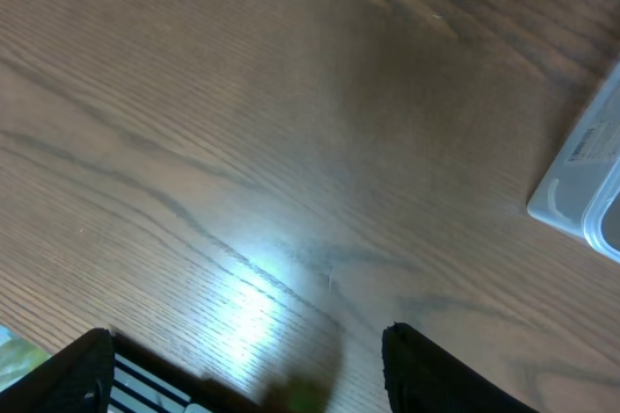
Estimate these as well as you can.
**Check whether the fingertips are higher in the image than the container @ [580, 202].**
no

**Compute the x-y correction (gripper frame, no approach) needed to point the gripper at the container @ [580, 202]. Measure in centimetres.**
right: 19.8, down: 2.6

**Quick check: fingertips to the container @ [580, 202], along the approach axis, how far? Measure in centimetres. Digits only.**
14.0

